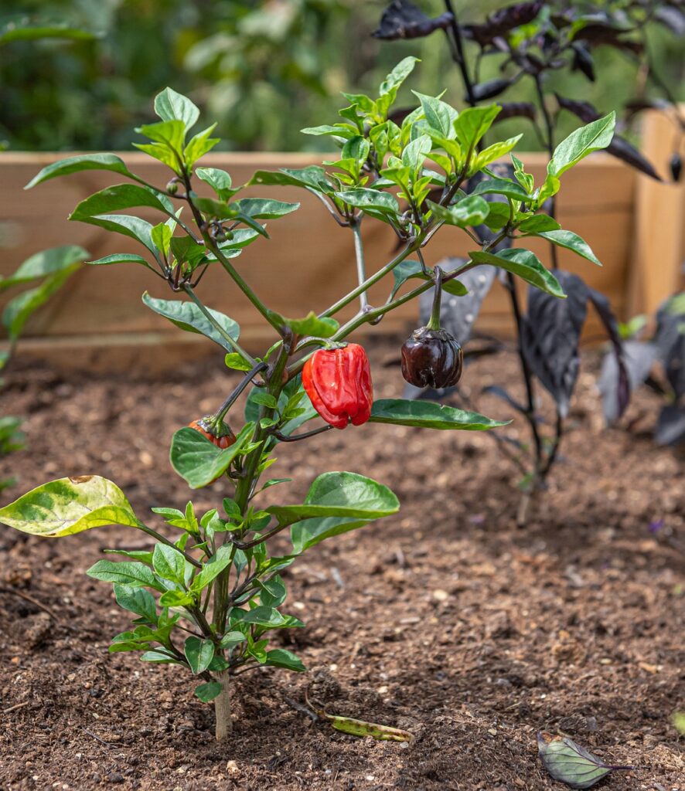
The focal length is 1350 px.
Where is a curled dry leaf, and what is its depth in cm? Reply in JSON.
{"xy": [362, 727], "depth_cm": 81.0}
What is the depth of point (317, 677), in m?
0.87
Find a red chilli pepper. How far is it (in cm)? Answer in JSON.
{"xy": [339, 385], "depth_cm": 68.9}
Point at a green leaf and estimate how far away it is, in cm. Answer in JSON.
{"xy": [429, 416], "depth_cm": 72.3}
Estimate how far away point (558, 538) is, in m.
1.13
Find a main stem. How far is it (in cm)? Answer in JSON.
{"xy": [242, 503], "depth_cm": 75.4}
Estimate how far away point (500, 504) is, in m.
1.18
